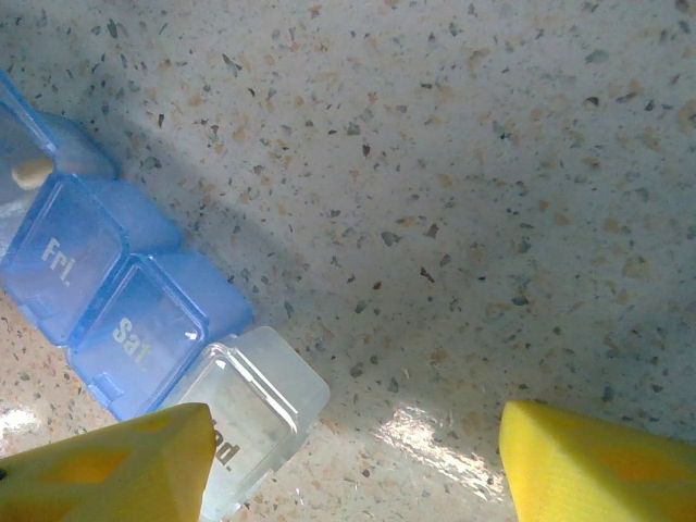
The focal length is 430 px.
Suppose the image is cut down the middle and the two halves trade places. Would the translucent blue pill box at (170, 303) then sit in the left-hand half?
no

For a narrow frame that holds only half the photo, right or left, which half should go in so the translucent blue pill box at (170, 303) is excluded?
right

